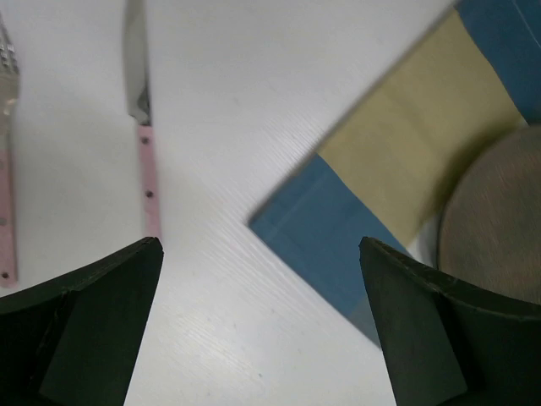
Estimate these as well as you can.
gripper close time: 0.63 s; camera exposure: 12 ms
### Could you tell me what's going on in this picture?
A gripper's two dark fingers hover over a white surface with pink-handled cutlery, a folded-looking cloth and a round brownish object.

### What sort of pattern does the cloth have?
Wide blue and tan bands

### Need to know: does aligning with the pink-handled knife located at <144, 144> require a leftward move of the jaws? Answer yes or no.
yes

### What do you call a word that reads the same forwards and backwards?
A palindrome

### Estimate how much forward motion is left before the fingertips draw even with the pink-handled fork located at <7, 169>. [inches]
4.2 in

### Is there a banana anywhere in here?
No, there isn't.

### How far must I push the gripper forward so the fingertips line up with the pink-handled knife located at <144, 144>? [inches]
5.5 in

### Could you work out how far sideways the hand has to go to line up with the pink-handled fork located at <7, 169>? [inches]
left 8.1 in

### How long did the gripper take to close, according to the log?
The gripper took 0.63 s to close.

